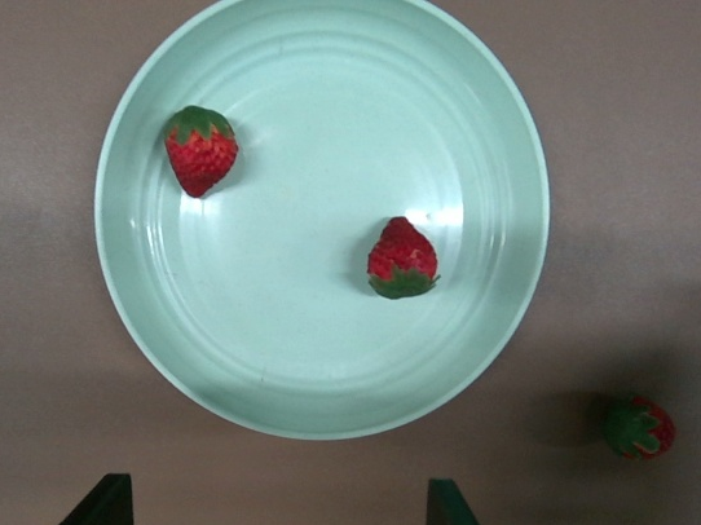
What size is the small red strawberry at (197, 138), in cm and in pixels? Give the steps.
Real size ~ 3.1 cm
Edge pixels: (182, 109), (218, 179)
Size in pixels = sqrt((218 - 182)**2 + (179 - 109)**2) = 79 px
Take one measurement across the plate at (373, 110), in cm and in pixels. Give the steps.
Real size ~ 19.6 cm
Edge pixels: (96, 219), (547, 219)
Size in pixels = 547 - 96 = 451 px
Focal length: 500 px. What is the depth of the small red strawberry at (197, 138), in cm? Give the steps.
Depth = focal length * real size / size in pixels = 500 * 3.1 / 79 = 19.6 cm
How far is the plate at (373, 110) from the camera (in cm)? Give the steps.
Depth = focal length * real size / size in pixels = 500 * 19.6 / 451 = 21.7 cm
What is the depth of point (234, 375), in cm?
24.2
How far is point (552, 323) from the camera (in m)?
0.257
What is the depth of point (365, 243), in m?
0.241
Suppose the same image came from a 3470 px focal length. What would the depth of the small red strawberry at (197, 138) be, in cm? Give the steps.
Depth = focal length * real size / size in pixels = 3470 * 3.1 / 79 = 136.2 cm
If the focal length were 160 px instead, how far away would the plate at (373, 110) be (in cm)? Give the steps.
Depth = focal length * real size / size in pixels = 160 * 19.6 / 451 = 7.0 cm
